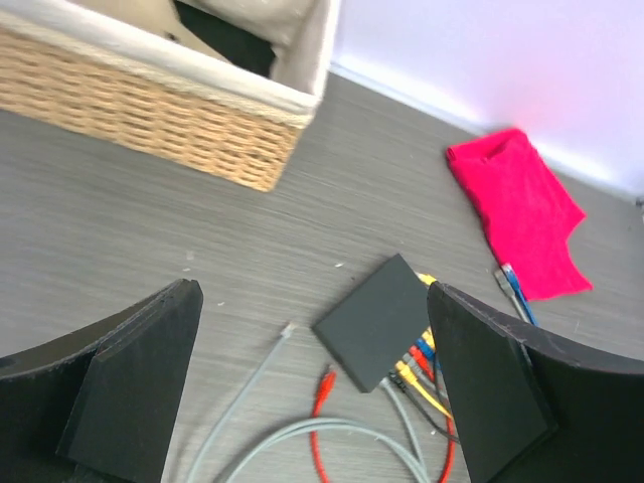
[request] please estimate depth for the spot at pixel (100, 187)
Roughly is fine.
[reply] 44cm
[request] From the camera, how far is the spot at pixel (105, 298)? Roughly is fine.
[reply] 41cm
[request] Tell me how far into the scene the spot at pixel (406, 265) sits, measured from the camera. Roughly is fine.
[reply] 53cm
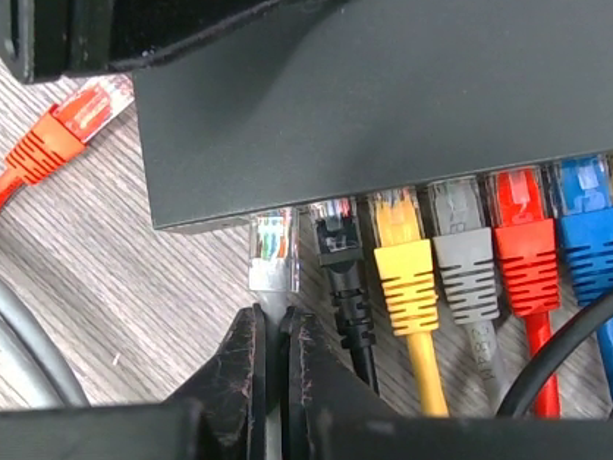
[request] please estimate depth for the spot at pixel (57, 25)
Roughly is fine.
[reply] 7cm
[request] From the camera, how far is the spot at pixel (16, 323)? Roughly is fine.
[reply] 15cm
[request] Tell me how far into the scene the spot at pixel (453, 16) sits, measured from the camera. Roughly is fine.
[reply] 13cm
